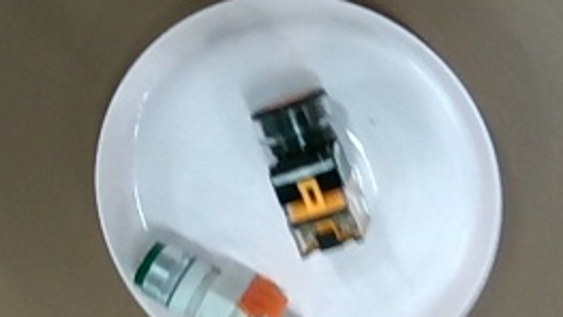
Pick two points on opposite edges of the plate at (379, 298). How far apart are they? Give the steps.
Actual size ≈ 18.5 cm
Opposite edges: (97, 190), (499, 190)
Apparent size = 499 - 97 = 402 px
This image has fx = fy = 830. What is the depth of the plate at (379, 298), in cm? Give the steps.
Distance = focal length · actual size / apparent size = 830 · 18.5 / 402 = 38.2 cm
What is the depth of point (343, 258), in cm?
38.8
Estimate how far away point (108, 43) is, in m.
0.388
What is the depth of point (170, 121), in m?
0.388
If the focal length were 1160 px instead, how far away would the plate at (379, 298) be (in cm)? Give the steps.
Distance = focal length · actual size / apparent size = 1160 · 18.5 / 402 = 53.4 cm
